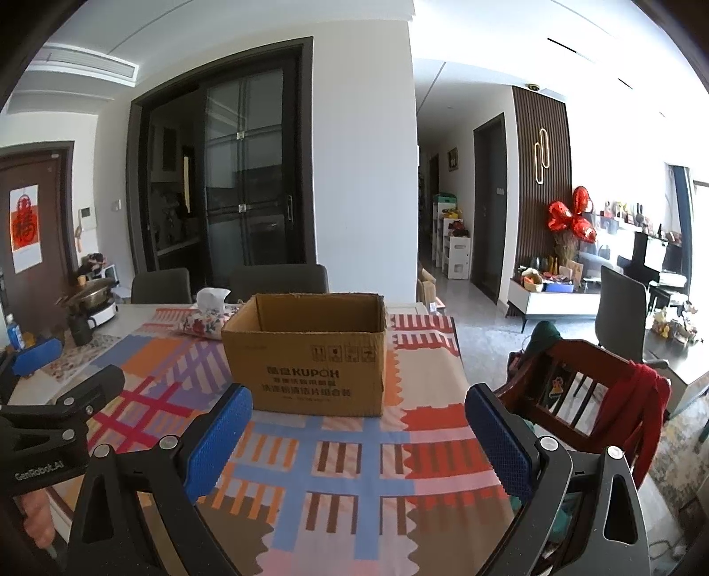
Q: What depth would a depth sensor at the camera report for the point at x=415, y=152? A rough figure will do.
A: About 1.3 m.
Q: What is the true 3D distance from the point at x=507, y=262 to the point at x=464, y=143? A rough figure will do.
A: Around 2.0 m.
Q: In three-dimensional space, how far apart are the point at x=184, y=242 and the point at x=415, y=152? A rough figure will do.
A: approx 2.5 m
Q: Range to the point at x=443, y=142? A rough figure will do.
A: Estimated at 4.1 m.
